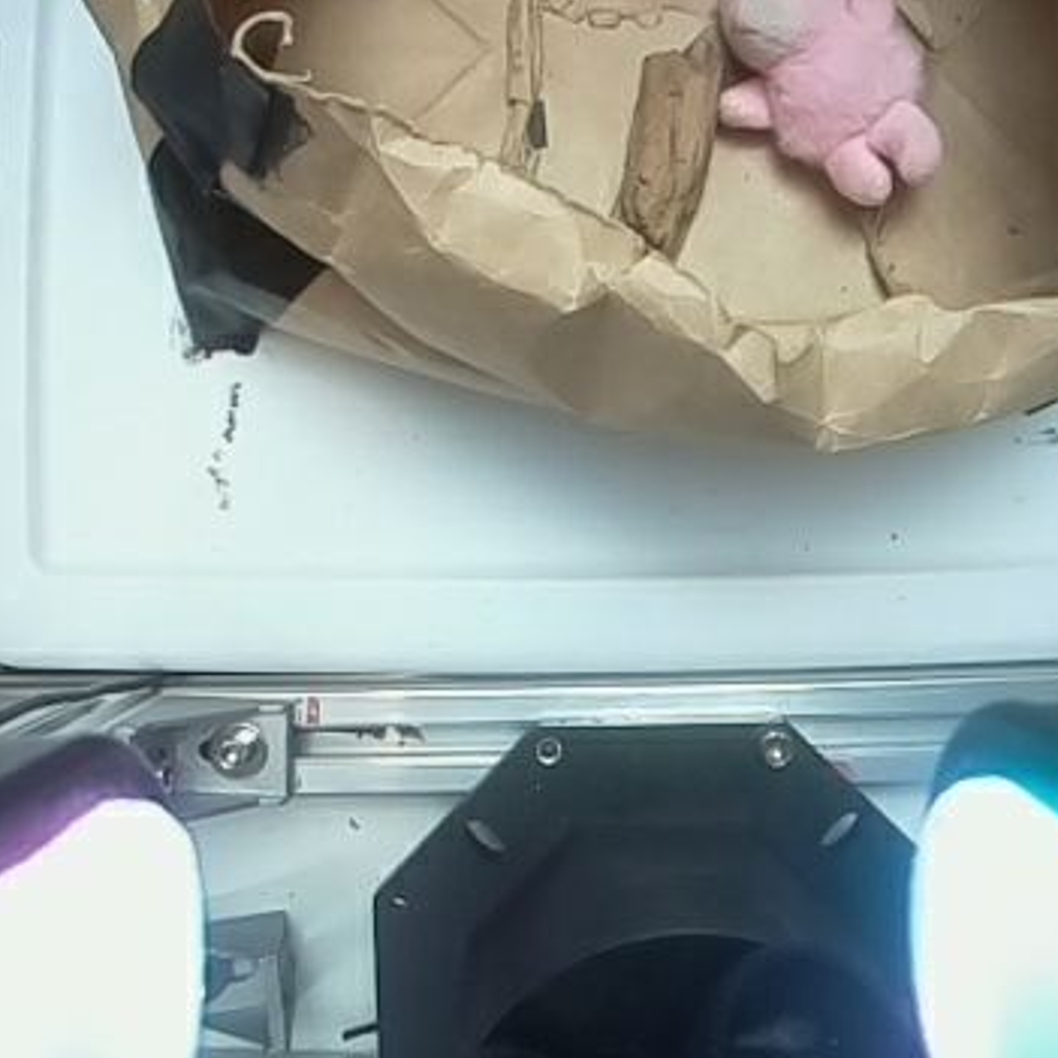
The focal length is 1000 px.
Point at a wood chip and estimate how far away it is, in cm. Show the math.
Pixel: (664, 149)
Edges: (630, 126), (712, 142)
Apparent size = √((712 − 630)² + (142 − 126)²) = 84 px
True size ≈ 2.3 cm
Distance from the camera = focal length × true size ÷ apparent size = 1000 × 2.3 ÷ 84 = 27.4 cm
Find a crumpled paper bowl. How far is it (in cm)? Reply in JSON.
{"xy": [875, 369], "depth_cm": 18.1}
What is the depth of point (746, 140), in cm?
27.8
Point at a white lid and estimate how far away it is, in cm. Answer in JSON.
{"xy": [634, 522], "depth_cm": 27.6}
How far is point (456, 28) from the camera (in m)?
0.28
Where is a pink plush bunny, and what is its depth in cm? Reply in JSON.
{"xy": [821, 49], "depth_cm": 25.3}
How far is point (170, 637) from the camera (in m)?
0.28
